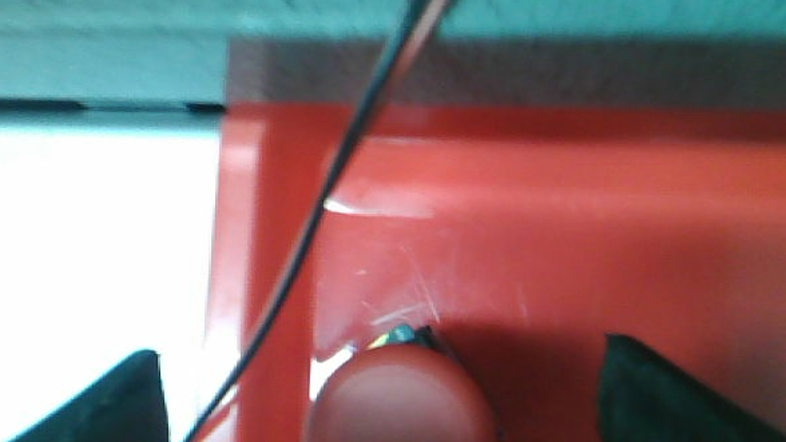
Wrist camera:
[request] how far forward along the gripper's pointing direction is the red plastic tray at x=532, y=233 relative to the finger tips
[cm]
[reply] About 8.8 cm along the axis.
[request] Does the ray from the fingers go within 3 cm of the red plastic tray? True or false?
[reply] false
